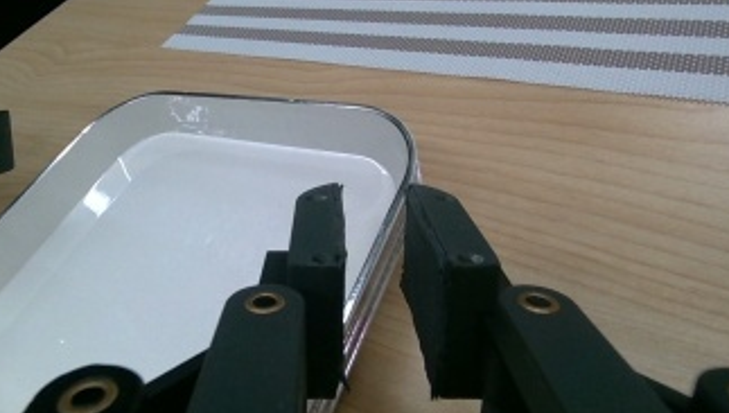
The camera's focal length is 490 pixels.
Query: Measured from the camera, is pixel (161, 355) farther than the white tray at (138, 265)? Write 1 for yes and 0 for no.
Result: 0
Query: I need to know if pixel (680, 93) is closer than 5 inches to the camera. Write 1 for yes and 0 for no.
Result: 0
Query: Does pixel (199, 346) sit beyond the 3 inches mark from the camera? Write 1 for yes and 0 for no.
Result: 1
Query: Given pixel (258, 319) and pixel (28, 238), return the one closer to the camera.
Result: pixel (258, 319)
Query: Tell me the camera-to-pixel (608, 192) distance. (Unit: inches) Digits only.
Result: 6
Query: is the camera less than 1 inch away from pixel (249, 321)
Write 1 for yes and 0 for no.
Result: 0
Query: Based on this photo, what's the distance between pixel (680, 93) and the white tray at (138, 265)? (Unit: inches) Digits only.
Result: 8
